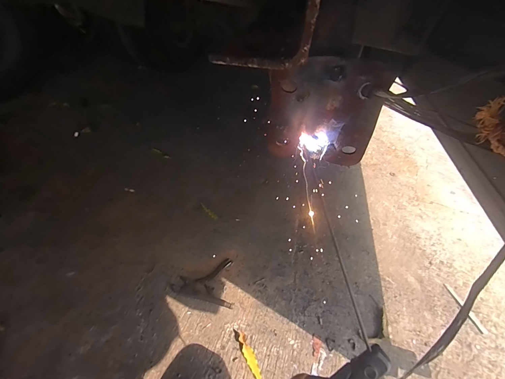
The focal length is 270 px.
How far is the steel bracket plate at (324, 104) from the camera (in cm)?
31.4
